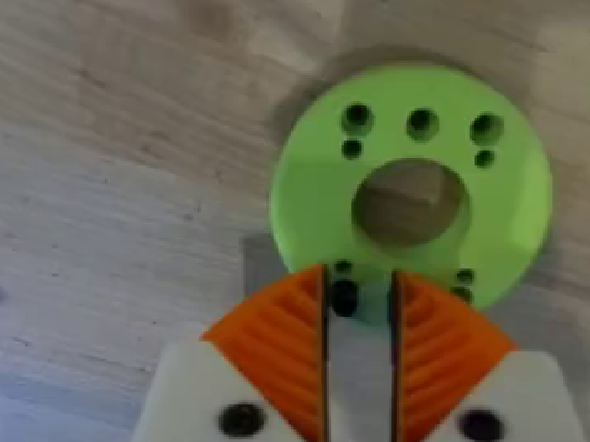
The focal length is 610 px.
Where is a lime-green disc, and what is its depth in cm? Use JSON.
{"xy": [511, 188], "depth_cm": 18.7}
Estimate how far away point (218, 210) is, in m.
0.210
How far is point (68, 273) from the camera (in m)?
0.219
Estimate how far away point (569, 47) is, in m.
0.191
